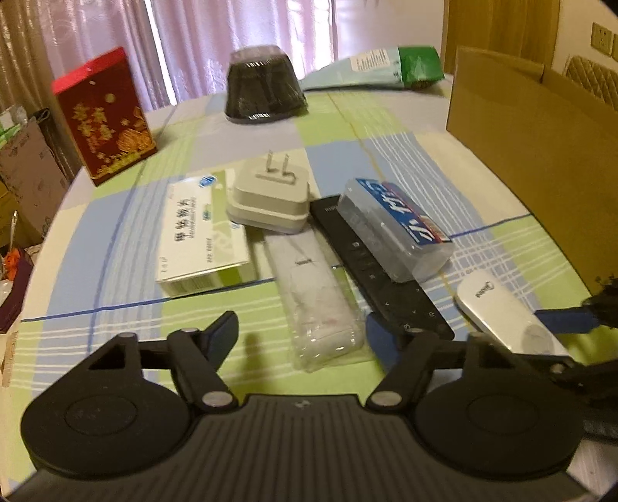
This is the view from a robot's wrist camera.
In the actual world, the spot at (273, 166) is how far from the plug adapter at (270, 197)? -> 3.3 centimeters
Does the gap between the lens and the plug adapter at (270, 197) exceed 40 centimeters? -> nope
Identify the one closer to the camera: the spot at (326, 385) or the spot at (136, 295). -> the spot at (326, 385)
